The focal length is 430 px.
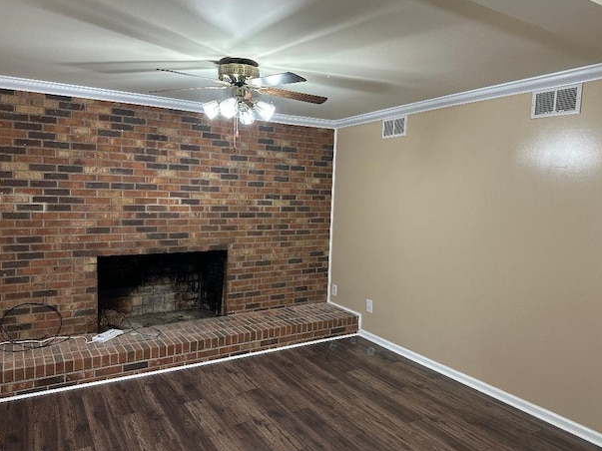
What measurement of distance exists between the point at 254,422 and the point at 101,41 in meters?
2.45

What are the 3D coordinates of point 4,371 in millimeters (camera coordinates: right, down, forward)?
(-2012, 992, 2909)

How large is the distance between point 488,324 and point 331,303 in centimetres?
196

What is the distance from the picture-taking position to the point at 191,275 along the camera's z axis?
14.6 ft

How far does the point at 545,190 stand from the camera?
9.30 ft

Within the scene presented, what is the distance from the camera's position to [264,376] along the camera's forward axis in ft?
11.4

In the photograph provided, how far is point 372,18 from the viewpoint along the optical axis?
1.88 m

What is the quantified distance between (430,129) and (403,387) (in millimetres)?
2117

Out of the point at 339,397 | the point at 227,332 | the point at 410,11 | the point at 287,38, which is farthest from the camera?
the point at 227,332

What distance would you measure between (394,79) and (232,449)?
2551mm

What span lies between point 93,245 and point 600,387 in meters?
3.80

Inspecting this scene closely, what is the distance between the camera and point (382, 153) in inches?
162

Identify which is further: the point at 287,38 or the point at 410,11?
the point at 287,38

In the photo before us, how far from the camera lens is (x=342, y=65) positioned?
2.62m

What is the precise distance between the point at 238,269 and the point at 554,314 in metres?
2.77

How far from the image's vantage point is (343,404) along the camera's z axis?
10.1 ft

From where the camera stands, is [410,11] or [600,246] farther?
[600,246]

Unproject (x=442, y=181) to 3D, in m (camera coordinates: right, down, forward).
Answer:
(1.17, -0.37, 3.53)

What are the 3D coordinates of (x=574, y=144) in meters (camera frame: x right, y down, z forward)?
(1.72, -0.51, 2.68)

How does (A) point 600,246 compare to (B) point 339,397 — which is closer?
(A) point 600,246

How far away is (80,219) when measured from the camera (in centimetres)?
356

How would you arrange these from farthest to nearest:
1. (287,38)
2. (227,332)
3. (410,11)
(227,332), (287,38), (410,11)

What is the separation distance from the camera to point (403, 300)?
3.92 m
